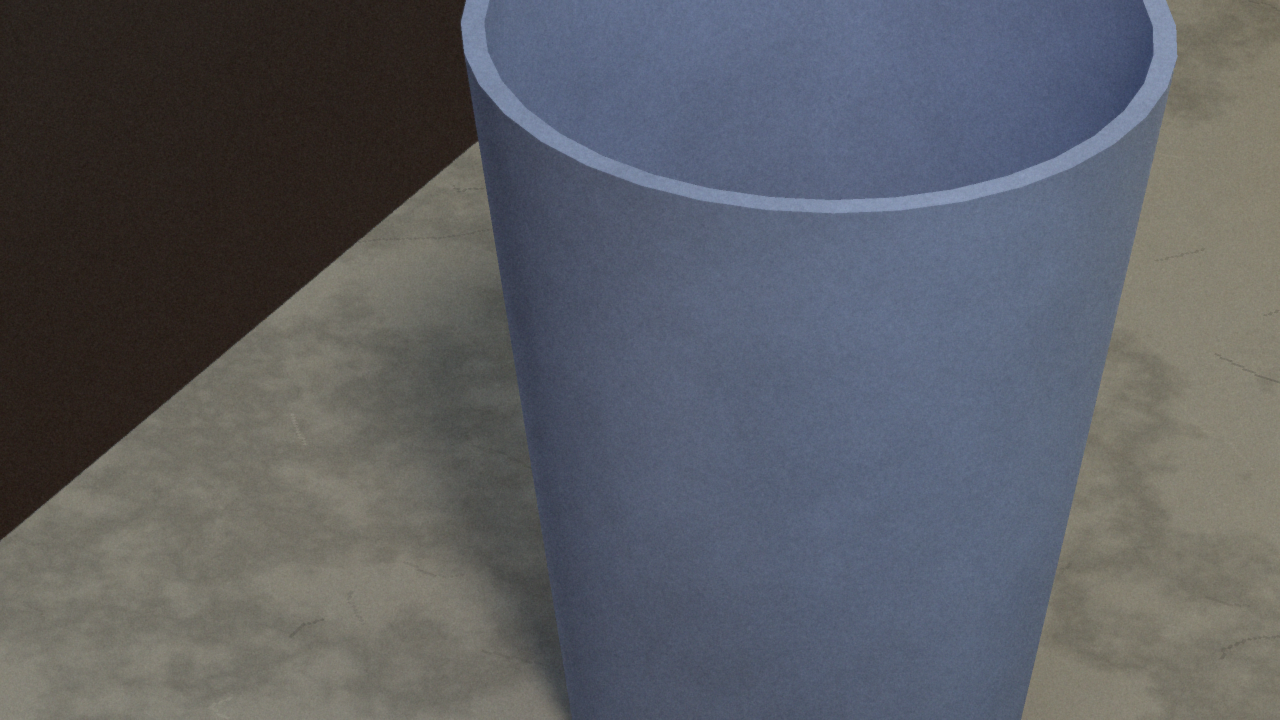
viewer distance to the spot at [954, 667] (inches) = 22.4
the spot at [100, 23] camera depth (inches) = 41.4
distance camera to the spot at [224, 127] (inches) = 44.0
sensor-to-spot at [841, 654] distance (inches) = 22.0
